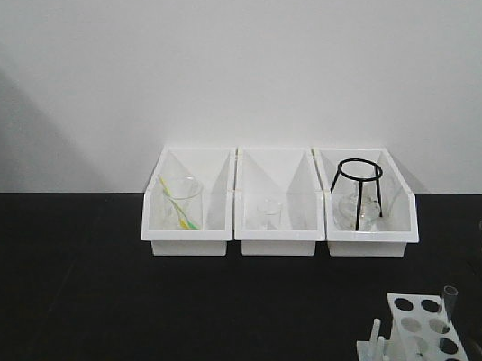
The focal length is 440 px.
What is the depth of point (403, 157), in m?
0.950
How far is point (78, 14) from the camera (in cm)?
83.8
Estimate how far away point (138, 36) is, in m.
0.844
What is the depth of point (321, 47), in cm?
85.0
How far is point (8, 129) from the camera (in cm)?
92.0
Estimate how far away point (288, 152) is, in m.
0.930
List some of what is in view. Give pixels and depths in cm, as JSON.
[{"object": "yellow green stirring stick", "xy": [185, 221], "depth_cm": 86.3}, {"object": "large clear glass beaker", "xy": [180, 195], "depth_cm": 95.8}, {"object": "black wire tripod stand", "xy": [339, 172], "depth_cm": 92.7}, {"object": "small clear glass beaker", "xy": [268, 209], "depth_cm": 90.4}, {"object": "clear glassware in right bin", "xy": [357, 208], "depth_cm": 85.8}]
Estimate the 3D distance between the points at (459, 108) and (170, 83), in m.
0.588
